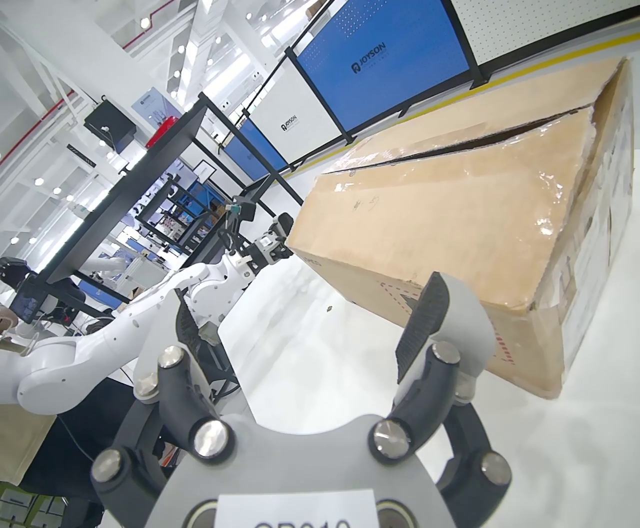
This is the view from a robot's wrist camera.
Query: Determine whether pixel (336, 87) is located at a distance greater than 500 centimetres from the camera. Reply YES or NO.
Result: NO
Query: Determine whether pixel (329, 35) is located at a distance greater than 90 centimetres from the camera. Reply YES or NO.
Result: YES
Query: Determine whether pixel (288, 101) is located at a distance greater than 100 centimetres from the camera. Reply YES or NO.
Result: YES
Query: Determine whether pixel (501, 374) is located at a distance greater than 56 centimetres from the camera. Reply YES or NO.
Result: NO
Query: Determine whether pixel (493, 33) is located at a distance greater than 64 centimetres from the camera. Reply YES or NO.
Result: YES
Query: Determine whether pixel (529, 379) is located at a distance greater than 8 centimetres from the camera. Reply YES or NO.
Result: YES
